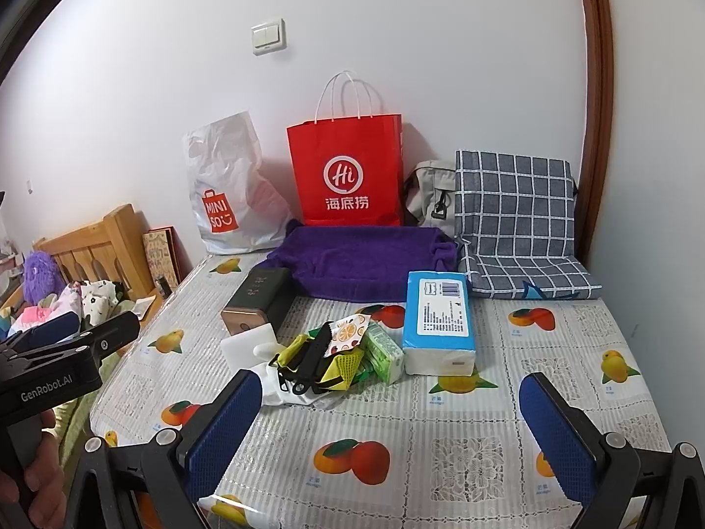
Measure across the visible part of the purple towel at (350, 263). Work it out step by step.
Real size ≈ 37.2 cm
Endpoints: (262, 262), (458, 266)
Apparent size = √((458 − 262)² + (266 − 262)²) = 196 px
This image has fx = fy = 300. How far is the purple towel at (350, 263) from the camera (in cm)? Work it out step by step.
Distance from the camera = focal length × real size / apparent size = 300 × 37.2 / 196 = 56.9 cm
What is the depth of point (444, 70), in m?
0.556
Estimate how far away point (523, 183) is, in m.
0.547
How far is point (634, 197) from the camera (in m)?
0.486
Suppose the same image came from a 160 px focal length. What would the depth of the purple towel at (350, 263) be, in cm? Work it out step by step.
Distance from the camera = focal length × real size / apparent size = 160 × 37.2 / 196 = 30.4 cm
